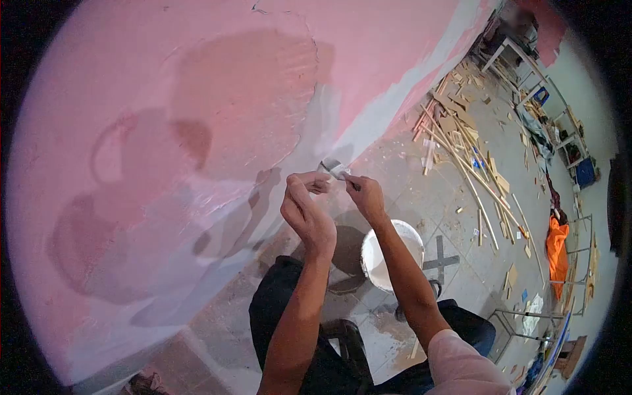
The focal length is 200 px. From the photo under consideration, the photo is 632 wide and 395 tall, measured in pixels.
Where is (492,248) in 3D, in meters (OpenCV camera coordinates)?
(1.229, 0.299, 0.983)

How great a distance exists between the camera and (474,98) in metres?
1.355

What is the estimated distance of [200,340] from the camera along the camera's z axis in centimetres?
74.8

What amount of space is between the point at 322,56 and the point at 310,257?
294 millimetres

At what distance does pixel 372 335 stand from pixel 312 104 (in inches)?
40.94

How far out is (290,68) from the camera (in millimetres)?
194

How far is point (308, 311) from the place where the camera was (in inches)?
11.65

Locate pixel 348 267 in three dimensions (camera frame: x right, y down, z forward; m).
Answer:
(0.155, 0.301, 0.940)

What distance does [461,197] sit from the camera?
1.087 metres

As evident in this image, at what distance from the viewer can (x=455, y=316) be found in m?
0.534

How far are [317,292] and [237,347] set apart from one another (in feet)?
2.967

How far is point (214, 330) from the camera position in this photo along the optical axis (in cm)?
80.0

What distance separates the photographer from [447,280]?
3.106 ft

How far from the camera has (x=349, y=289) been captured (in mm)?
917

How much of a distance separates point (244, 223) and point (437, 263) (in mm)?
1047

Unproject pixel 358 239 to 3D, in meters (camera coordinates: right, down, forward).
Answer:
(0.206, 0.169, 0.968)
